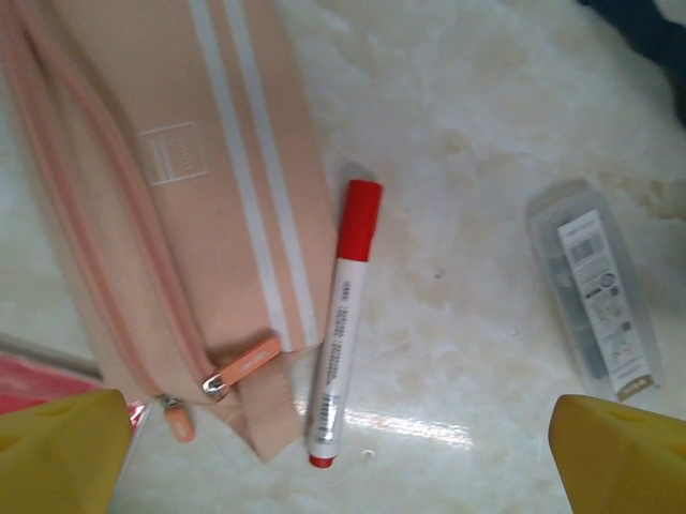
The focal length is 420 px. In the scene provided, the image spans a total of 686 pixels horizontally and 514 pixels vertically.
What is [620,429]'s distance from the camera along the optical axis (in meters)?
0.073

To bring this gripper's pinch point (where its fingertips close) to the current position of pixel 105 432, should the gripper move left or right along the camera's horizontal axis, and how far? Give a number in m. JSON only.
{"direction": "left", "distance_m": 0.048}

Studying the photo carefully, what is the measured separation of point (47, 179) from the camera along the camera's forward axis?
169mm

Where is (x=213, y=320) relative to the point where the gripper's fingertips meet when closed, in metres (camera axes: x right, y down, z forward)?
(-0.055, -0.008, 0.093)

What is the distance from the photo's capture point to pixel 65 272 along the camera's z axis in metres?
0.188

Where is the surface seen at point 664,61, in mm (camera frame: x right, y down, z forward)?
(178, -108, 227)

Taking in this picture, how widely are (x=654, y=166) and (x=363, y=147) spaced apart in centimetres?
17.4

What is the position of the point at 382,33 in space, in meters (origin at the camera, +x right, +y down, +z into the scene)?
(0.023, -0.111, 0.204)

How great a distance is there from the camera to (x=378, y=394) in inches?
8.90

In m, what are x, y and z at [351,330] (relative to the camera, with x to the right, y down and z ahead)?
(0.007, 0.033, 0.203)

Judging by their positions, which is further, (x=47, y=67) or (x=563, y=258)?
(x=563, y=258)

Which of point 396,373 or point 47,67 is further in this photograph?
point 396,373

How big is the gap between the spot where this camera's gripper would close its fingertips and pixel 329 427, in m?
0.123

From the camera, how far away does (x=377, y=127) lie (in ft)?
0.687

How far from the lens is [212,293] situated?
0.188 meters

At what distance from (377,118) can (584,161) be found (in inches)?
4.78

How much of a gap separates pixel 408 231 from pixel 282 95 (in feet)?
0.299

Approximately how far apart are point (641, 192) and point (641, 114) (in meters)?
0.044

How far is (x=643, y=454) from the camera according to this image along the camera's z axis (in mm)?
67

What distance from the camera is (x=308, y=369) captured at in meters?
0.217

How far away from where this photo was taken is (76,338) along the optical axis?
0.637 feet

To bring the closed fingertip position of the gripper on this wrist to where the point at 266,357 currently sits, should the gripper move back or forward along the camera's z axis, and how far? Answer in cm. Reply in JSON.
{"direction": "forward", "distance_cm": 9.3}

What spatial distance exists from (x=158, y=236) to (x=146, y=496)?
0.132 m

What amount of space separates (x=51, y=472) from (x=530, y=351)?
234 millimetres
